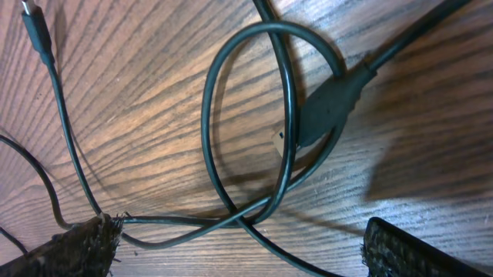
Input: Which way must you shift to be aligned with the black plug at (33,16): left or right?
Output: left
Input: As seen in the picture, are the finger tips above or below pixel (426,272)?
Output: above
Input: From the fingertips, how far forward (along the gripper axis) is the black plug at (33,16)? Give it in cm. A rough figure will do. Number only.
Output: 8
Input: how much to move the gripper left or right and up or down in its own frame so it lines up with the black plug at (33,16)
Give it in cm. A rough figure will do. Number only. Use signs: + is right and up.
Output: (-12, 7)
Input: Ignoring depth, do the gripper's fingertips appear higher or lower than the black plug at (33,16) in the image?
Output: lower
